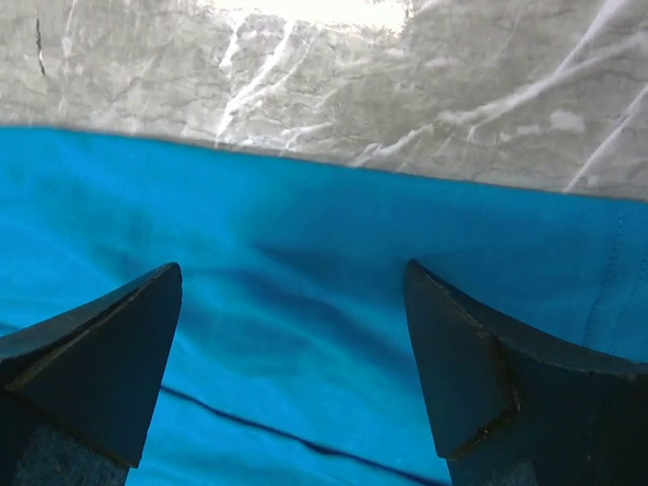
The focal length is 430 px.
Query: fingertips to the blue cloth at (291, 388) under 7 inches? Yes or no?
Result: Yes.
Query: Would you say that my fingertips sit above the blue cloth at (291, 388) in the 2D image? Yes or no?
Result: Yes.
